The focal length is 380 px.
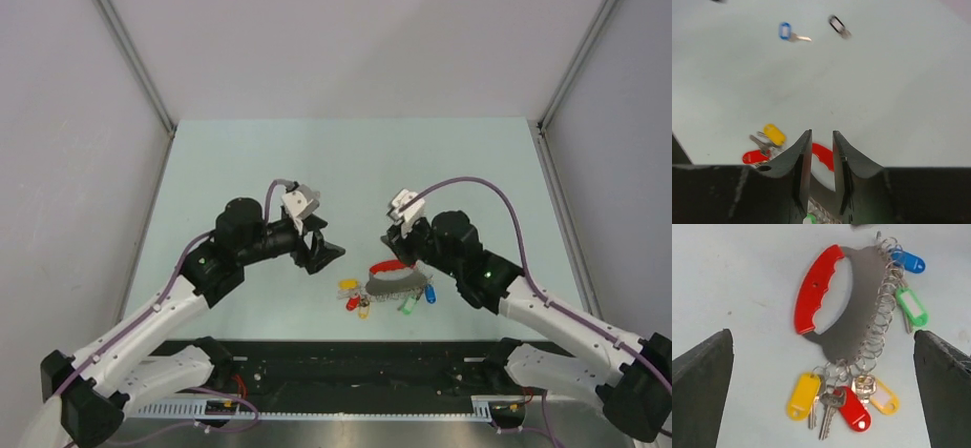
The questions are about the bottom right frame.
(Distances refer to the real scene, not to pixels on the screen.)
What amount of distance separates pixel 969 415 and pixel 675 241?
413 mm

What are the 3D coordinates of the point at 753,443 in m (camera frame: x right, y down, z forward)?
(-0.063, 0.099, 0.369)

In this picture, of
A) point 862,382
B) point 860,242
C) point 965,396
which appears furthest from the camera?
point 860,242

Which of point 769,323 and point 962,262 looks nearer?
point 769,323

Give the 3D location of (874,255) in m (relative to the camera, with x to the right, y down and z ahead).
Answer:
(0.063, -0.096, 0.450)

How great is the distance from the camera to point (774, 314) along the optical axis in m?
0.413

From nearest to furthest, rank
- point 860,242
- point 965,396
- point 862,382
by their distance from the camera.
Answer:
point 965,396
point 862,382
point 860,242

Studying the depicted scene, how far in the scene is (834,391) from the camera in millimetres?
390

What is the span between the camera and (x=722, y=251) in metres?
0.431

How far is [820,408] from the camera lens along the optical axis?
387 millimetres

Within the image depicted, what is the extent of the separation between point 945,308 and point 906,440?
0.508 ft

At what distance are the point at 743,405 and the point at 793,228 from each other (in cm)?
21.3

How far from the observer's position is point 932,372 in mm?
126

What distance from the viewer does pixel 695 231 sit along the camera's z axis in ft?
1.431

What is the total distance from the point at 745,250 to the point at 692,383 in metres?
0.351

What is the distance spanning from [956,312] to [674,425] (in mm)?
395

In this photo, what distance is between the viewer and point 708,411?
0.399 feet

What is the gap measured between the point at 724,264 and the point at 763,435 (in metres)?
0.190

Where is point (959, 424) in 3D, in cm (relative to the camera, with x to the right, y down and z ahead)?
(3.6, 2.3, 10.1)

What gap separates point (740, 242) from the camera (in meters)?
0.438

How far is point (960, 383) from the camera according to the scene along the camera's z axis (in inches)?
3.87

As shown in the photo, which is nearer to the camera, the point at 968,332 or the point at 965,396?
the point at 965,396
